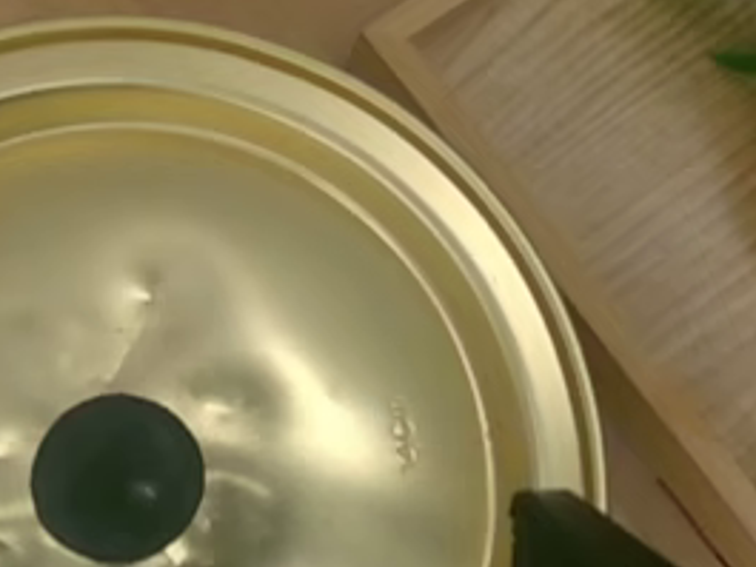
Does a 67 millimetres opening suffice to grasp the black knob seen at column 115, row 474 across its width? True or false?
True.

